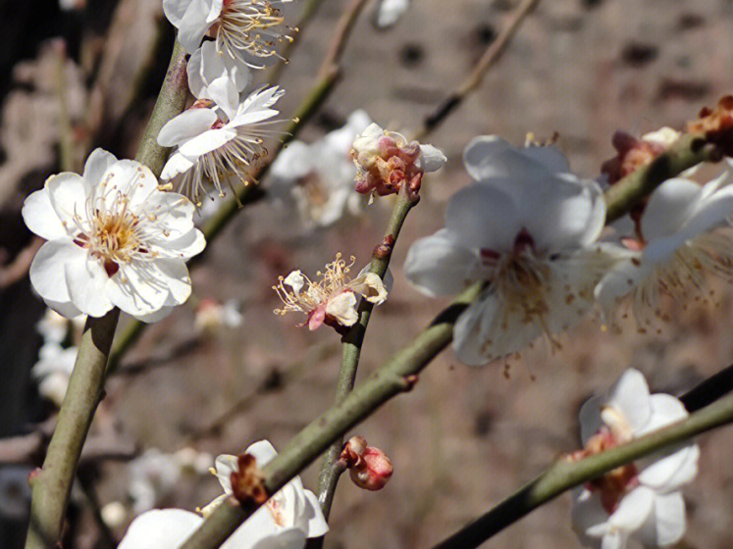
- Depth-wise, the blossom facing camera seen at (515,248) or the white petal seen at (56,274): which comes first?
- The blossom facing camera.
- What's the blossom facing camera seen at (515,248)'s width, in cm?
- ~2.7 cm.
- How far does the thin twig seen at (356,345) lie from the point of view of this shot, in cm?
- ~17.9 cm.
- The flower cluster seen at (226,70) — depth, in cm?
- ~18.6 cm.
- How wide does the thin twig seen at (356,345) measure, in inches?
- ~0.1 in.
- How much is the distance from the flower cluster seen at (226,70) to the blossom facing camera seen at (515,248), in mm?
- ~49 mm.
